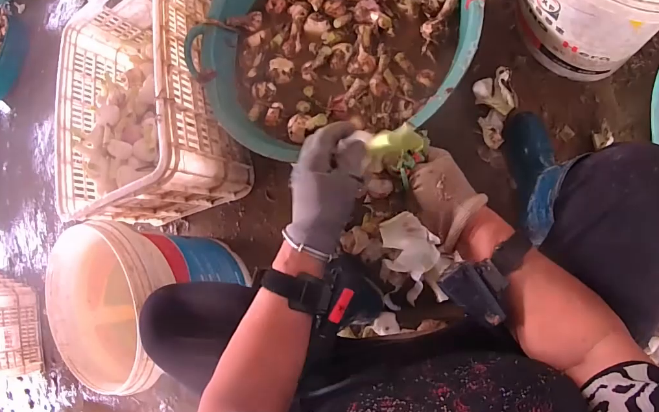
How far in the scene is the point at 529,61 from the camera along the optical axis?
26.42 inches

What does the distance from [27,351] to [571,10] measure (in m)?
1.77

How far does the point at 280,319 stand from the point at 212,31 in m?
0.63

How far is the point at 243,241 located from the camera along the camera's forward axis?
0.86m

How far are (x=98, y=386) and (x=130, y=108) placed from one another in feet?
1.94

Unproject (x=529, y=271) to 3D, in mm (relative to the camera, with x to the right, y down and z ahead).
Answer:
(180, 61, 325)

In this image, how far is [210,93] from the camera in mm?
737

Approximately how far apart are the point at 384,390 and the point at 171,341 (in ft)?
0.91

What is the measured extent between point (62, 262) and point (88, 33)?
0.60 meters

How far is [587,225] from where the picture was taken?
0.999 ft

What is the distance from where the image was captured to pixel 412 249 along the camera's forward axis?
63.8cm

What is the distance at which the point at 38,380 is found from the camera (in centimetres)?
115.5

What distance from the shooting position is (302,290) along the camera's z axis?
37.4cm

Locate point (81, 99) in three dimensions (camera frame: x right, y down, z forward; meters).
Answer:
(-0.598, -0.247, 0.805)

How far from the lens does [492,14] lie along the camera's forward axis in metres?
0.69

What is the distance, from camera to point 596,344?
268mm

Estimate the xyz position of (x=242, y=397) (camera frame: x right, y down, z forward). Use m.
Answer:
(-0.079, 0.177, 0.334)
